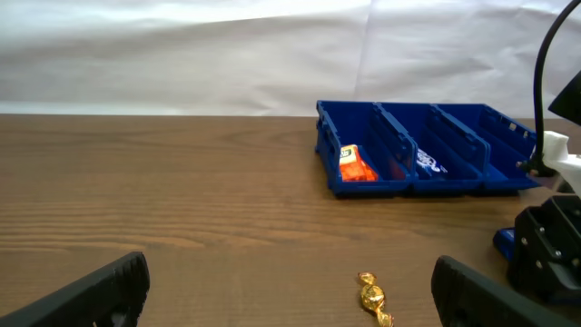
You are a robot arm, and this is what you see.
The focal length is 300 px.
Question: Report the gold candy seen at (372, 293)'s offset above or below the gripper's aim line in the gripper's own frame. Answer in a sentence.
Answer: Shift 6 inches down.

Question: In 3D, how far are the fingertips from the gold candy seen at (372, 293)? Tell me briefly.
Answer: Something like 8 inches.

